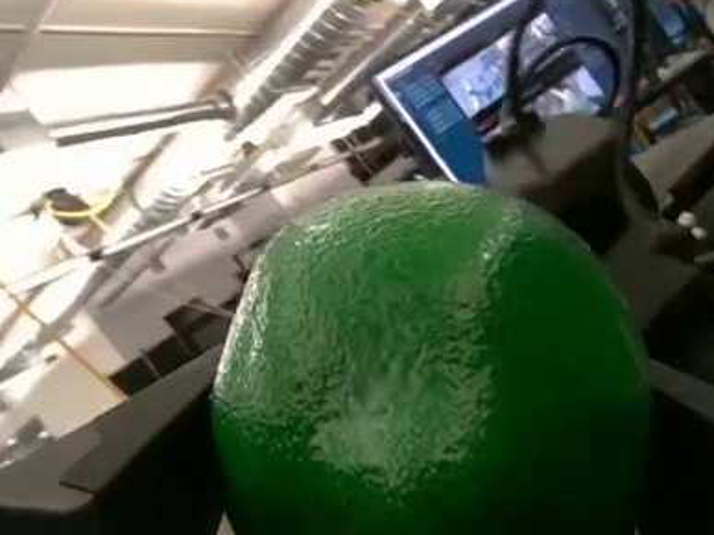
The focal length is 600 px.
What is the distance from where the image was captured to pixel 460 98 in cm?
132.5

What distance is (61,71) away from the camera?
422.6 centimetres

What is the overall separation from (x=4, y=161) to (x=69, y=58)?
2.792ft

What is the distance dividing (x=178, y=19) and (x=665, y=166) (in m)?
4.199

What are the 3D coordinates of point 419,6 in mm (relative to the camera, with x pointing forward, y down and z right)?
(5080, -2228, 534)

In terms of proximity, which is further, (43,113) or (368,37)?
(368,37)

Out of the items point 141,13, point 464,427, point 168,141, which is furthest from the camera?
point 168,141

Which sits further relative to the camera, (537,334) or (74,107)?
(74,107)

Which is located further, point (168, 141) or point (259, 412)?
point (168, 141)

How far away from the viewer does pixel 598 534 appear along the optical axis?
7.3cm

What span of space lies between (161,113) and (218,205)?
0.875 meters

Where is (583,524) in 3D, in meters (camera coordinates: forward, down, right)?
(0.071, 0.031, 0.027)

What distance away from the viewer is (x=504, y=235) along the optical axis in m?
0.075

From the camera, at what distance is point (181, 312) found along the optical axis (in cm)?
488.2

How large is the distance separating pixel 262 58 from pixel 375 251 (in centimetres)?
536.0

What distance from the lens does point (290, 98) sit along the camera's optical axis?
5181mm

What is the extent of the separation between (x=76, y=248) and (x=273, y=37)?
2.367 metres

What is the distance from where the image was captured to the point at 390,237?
0.075 m

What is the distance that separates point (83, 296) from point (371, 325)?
5.053 meters

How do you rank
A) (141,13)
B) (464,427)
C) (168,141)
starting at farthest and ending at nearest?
1. (168,141)
2. (141,13)
3. (464,427)

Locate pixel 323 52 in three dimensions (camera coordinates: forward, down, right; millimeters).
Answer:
(5122, -1845, -287)

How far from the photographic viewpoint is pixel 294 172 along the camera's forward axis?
5.250 m

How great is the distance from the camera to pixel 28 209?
4.424 metres
